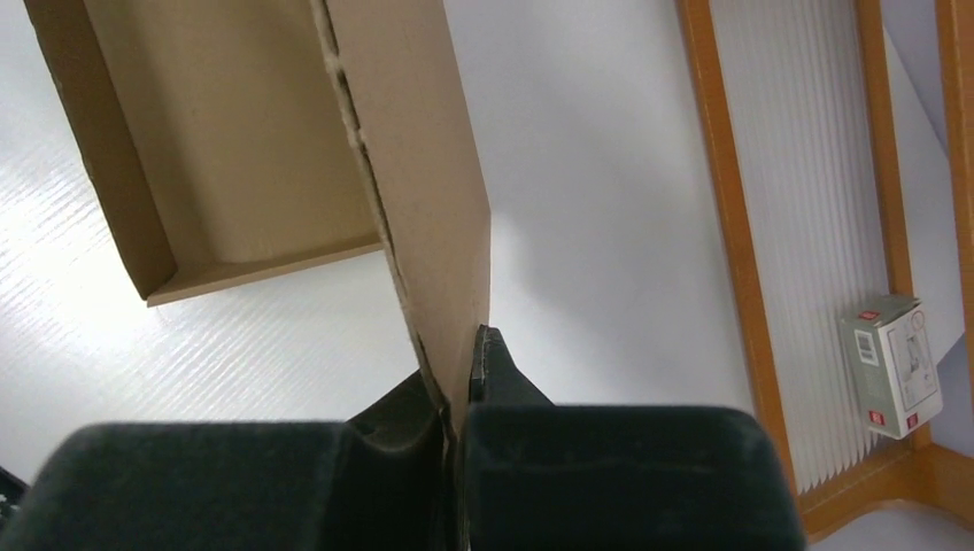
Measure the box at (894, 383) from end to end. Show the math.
Real size: about 12.2 cm
Opposite edges: (877, 298), (905, 436)
Size in pixels = sqrt((905 - 877)^2 + (436 - 298)^2) = 141 px
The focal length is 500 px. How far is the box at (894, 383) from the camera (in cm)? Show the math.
Depth = focal length * real size / size in pixels = 500 * 12.2 / 141 = 43.3 cm
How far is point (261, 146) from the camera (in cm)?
30.0
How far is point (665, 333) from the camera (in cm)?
40.2
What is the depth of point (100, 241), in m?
0.282
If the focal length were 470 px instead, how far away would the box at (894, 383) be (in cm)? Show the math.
Depth = focal length * real size / size in pixels = 470 * 12.2 / 141 = 40.7 cm
